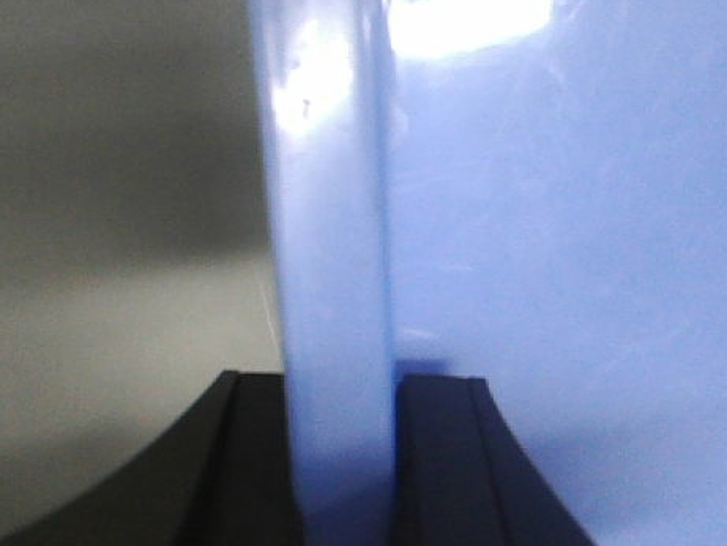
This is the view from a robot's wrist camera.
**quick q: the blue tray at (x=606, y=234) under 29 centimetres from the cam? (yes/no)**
yes

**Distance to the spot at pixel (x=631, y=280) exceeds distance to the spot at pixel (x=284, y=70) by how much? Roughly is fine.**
7 centimetres

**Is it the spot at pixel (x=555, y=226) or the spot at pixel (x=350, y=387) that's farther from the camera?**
the spot at pixel (x=555, y=226)

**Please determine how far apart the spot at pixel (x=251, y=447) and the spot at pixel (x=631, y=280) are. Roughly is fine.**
8 centimetres

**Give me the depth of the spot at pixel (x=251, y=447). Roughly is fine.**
9 centimetres

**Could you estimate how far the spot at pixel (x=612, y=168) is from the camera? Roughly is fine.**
13 centimetres

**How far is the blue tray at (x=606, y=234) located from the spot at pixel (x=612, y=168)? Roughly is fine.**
1 centimetre

